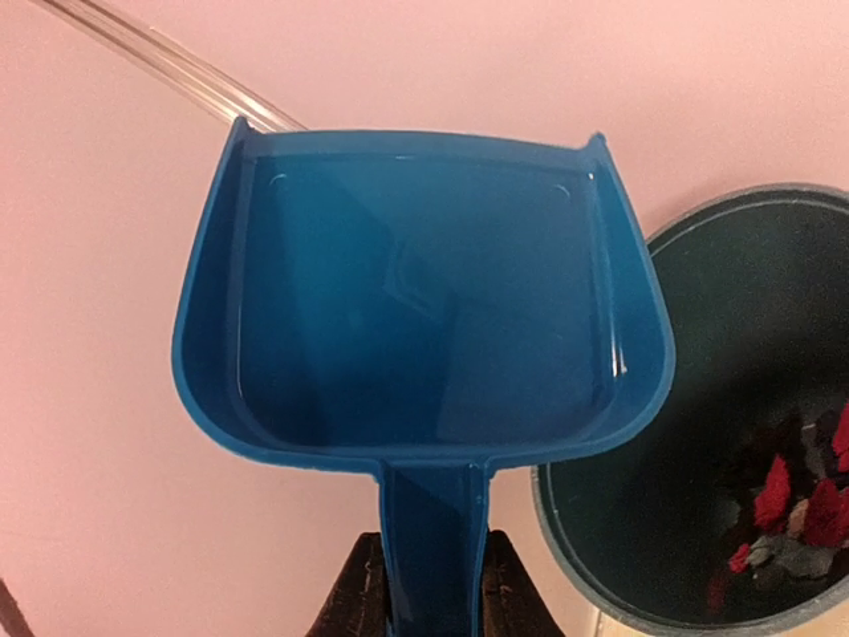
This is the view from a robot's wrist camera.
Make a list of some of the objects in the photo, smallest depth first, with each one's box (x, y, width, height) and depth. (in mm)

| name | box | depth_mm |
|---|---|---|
| dark green bin | [535, 186, 314, 450] | 265 |
| red petal | [728, 544, 23, 29] | 287 |
| red petal | [755, 455, 36, 76] | 303 |

